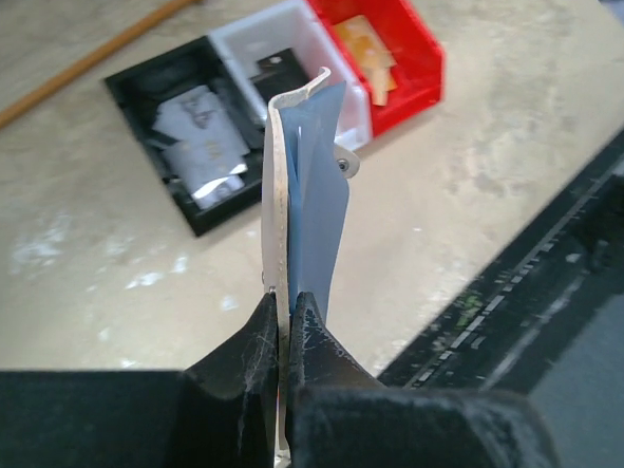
How far does the camera sit from the spot at pixel column 487, row 70?
[1] 24 inches
[2] 15 inches
Answer: 1
Which is farther away in this picture, the spot at pixel column 348, row 220 or the spot at pixel column 241, row 96?
[1] the spot at pixel column 241, row 96
[2] the spot at pixel column 348, row 220
Answer: 2
Say how far the spot at pixel column 554, row 180 is from the spot at pixel column 487, row 70.
[1] 11 inches
[2] 3 inches
[3] 5 inches
[4] 7 inches
Answer: 4
Is it the spot at pixel column 185, row 236 or the spot at pixel column 554, row 180 that's closer to the camera?
[1] the spot at pixel column 554, row 180
[2] the spot at pixel column 185, row 236
Answer: 2
How far off is the spot at pixel column 348, row 220 from the spot at pixel column 551, row 179?
[1] 8 inches
[2] 12 inches
Answer: 2
Determine the distance from the spot at pixel column 468, row 12 to the spot at pixel column 241, row 96.
[1] 16 inches
[2] 11 inches
Answer: 1
If I'm looking through this camera, how far away is the spot at pixel column 468, row 12?
[1] 35 inches
[2] 52 inches
[3] 76 inches
[4] 24 inches
Answer: 4
